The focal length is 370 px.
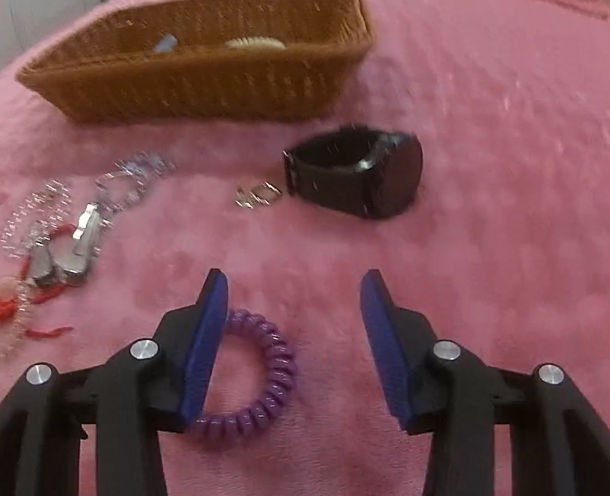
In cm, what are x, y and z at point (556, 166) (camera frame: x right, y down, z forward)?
(17.5, -4.9, 20.5)

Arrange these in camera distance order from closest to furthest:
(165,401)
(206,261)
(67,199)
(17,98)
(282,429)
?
(165,401) → (282,429) → (206,261) → (67,199) → (17,98)

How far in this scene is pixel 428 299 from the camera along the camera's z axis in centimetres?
15.2

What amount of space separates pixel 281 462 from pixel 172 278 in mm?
96

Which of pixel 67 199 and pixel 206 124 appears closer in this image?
pixel 67 199

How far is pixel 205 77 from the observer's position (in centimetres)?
20.9

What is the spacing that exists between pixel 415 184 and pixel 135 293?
0.494 feet

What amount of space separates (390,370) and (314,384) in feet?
0.172

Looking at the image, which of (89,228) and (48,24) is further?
(48,24)

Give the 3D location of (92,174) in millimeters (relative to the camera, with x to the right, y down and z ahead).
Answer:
(-145, -46, 216)

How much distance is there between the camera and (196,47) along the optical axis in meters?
0.331

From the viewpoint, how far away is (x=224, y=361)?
0.138 m

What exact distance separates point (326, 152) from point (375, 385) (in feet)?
0.403

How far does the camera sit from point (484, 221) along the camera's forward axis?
0.178 metres

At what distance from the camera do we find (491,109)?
252 millimetres

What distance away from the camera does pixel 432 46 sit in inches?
13.45

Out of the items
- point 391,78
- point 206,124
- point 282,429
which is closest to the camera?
point 282,429

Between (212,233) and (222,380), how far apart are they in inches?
3.04

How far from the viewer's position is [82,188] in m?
0.207

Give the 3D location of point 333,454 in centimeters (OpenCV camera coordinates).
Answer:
(1.0, 7.3, 11.4)

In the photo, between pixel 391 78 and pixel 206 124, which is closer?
pixel 206 124

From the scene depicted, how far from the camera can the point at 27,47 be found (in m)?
0.982

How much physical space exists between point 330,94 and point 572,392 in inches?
8.54
